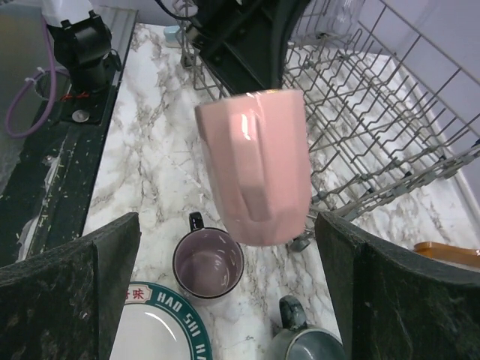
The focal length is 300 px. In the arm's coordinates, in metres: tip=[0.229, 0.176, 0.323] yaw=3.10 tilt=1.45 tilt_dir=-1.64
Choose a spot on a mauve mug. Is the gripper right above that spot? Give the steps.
Mauve mug: at (208, 262)
Where the gripper would land: (201, 303)
Gap right in the picture ≈ 0.012 m
Gap up in the picture ≈ 0.071 m
Picture right, in the arm's axes = (cos(yaw), sin(yaw)) = (cos(3.10), sin(3.10)) = (-0.999, 0.042)
Picture up, in the arm's axes = (-sin(yaw), cos(yaw)) = (-0.042, -0.999)
Move = gap right · picture right + gap up · picture up = 0.012 · (-0.999, 0.042) + 0.071 · (-0.042, -0.999) = (-0.015, -0.070) m
Target = tip + move = (0.229, 0.176) + (-0.015, -0.070) = (0.214, 0.106) m
Length of the move = √((-0.015)² + (-0.070)²) = 0.072 m
Lined up (within 0.02 m)? 0.072 ≥ 0.02, so no
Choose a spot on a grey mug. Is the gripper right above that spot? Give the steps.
Grey mug: at (301, 341)
Where the gripper would land: (201, 303)
Gap right in the picture ≈ 0.128 m
Gap up in the picture ≈ -0.040 m
Picture right, in the arm's axes = (cos(yaw), sin(yaw)) = (cos(3.10), sin(3.10)) = (-0.999, 0.042)
Picture up, in the arm's axes = (-sin(yaw), cos(yaw)) = (-0.042, -0.999)
Move = gap right · picture right + gap up · picture up = 0.128 · (-0.999, 0.042) + (-0.040) · (-0.042, -0.999) = (-0.126, 0.045) m
Target = tip + move = (0.229, 0.176) + (-0.126, 0.045) = (0.103, 0.221) m
Length of the move = √((-0.126)² + 0.045²) = 0.134 m
Lined up (within 0.02 m)? 0.134 ≥ 0.02, so no
